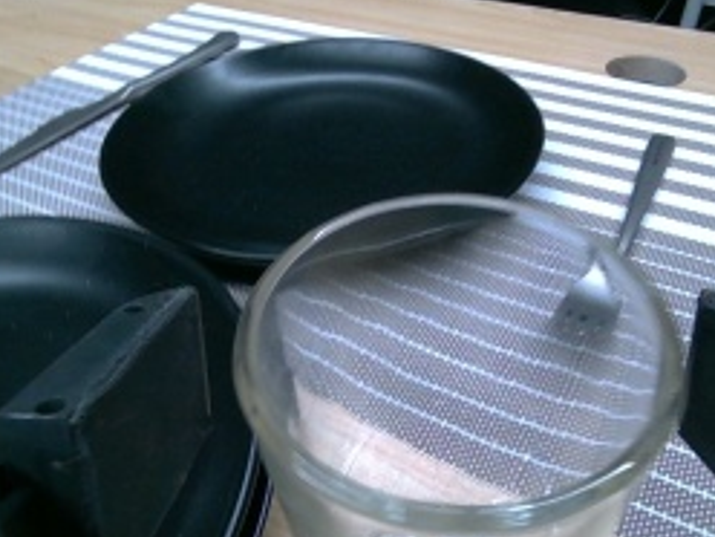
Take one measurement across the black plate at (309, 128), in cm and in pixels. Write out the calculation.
Physical size ≈ 20.5 cm
Edge pixels: (115, 201), (513, 82)
Apparent size = √((513 − 115)² + (201 − 82)²) = 415 px
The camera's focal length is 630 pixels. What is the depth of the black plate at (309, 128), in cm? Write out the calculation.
Depth = focal length × physical size / apparent size = 630 × 20.5 / 415 = 31.1 cm
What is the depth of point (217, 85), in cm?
35.8
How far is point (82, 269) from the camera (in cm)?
23.0
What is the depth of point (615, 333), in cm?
11.4
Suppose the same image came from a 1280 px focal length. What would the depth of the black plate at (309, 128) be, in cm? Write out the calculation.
Depth = focal length × physical size / apparent size = 1280 × 20.5 / 415 = 63.2 cm
